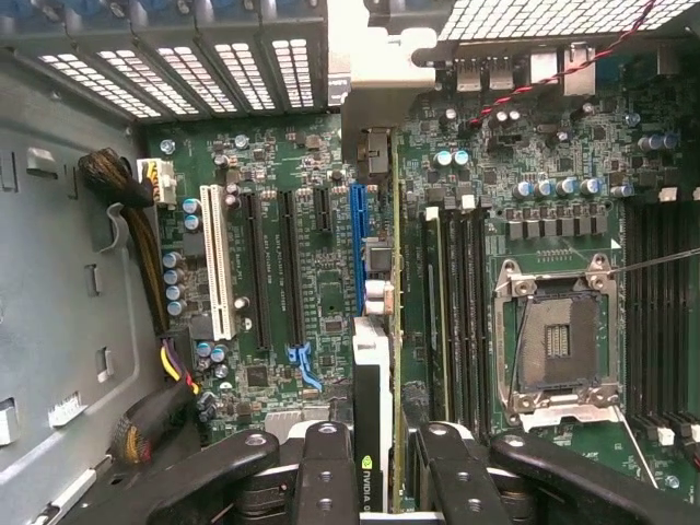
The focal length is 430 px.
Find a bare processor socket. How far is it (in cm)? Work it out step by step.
Pixel: (558, 342)
Edges: (493, 346), (616, 337)
Span in pixels = √((616 - 493)² + (346 - 337)²) = 123 px
Actual span ≈ 7.8 cm
Distance = focal length × actual span / span in pixels = 430 × 7.8 / 123 = 27.3 cm
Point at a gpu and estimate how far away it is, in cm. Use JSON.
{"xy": [371, 377], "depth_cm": 12.5}
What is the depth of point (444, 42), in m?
0.209
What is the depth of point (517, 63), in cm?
23.8
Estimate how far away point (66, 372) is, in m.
0.167
